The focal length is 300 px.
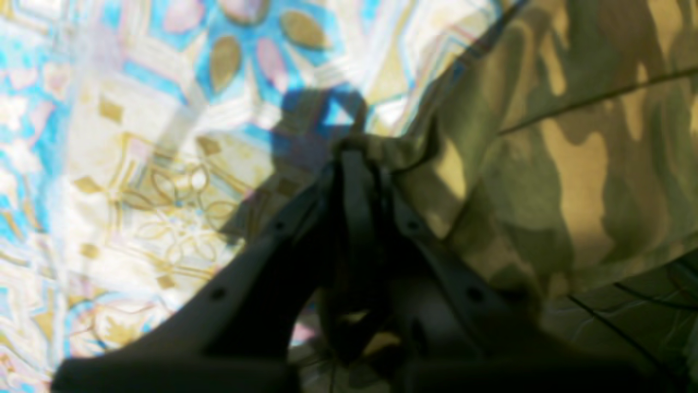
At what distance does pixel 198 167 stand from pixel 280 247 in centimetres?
6.6

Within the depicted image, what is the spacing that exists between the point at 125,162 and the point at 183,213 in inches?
1.14

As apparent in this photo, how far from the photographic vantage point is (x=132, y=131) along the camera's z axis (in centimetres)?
11.3

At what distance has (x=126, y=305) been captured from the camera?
5.75 inches

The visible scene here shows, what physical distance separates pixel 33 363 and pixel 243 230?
5.93 inches

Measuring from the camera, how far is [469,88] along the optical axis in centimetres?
10.8

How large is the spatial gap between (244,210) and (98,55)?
0.074 metres

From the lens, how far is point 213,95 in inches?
4.35

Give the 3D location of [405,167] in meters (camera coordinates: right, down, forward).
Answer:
(0.019, -0.012, 0.114)

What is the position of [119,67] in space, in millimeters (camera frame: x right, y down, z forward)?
(-83, -47, 104)

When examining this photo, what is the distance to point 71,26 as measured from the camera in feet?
0.321

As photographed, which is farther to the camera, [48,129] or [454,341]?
[48,129]

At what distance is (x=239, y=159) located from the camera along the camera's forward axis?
121mm

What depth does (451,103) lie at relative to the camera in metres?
0.110

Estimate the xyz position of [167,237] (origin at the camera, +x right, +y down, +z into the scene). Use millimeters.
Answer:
(-84, 17, 132)

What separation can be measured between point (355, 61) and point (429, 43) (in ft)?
0.093

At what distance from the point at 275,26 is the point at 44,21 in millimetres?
76

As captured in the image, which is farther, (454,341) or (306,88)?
(306,88)

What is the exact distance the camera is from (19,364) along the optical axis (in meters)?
0.159

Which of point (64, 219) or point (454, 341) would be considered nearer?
point (454, 341)

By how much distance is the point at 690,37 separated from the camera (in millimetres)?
105
